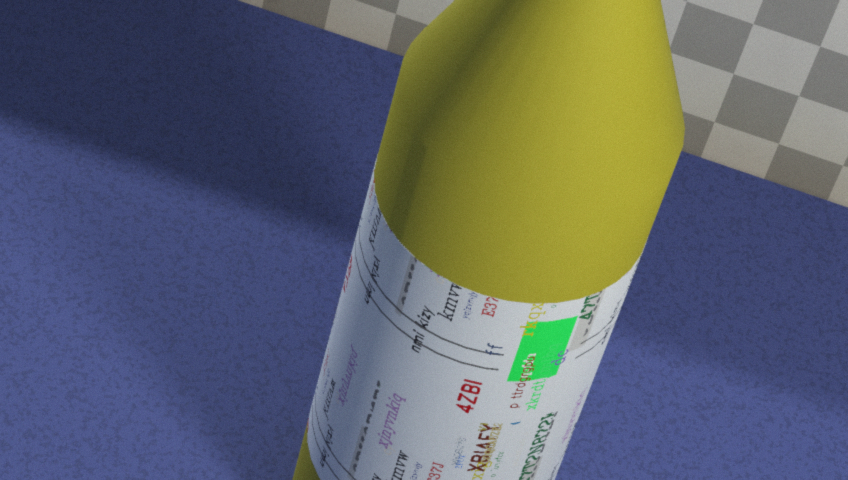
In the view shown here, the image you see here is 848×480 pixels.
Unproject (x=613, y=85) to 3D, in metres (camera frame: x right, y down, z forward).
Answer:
(0.046, -0.038, 0.625)

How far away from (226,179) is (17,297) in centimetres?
9.2

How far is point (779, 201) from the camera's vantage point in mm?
926

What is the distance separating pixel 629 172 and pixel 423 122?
0.175ft

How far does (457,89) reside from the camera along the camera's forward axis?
63.5 cm

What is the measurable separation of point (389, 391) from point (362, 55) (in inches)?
10.16

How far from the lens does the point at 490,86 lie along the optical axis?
62.8 centimetres

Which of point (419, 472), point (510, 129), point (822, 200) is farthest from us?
point (822, 200)

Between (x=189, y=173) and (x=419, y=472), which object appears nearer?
(x=419, y=472)

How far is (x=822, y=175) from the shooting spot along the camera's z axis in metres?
0.96

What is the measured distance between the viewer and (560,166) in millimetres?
631

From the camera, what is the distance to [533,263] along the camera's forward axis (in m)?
0.65

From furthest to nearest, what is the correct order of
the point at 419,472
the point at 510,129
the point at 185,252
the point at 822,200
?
the point at 822,200, the point at 185,252, the point at 419,472, the point at 510,129

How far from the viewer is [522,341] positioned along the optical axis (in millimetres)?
673

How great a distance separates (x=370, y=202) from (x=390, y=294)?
0.083 feet

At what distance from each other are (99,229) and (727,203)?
22.8cm

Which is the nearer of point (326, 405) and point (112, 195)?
point (326, 405)

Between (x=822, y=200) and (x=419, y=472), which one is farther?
(x=822, y=200)

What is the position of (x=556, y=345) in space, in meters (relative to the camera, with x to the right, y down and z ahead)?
(0.035, 0.028, 0.679)

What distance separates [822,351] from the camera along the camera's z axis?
88.0cm

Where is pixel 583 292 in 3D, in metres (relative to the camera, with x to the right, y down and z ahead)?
(0.042, 0.014, 0.665)

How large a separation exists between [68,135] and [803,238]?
264 mm

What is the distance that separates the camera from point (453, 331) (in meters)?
0.67
